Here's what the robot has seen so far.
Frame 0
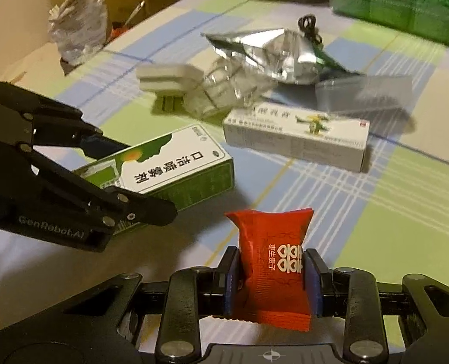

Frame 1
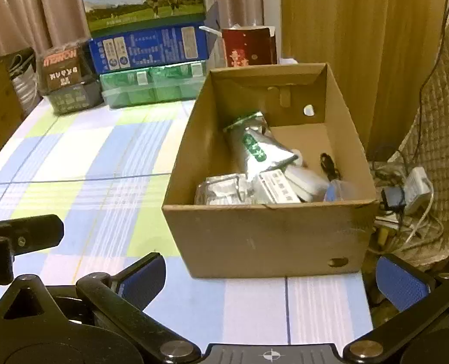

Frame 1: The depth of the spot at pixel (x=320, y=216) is 296 mm.
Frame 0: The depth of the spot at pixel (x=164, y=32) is 498 mm.
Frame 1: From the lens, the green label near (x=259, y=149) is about 491 mm away.
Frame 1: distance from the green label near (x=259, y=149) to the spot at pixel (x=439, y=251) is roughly 588 mm
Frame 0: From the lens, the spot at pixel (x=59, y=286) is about 229 mm away.
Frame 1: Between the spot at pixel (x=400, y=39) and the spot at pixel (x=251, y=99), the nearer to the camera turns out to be the spot at pixel (x=251, y=99).
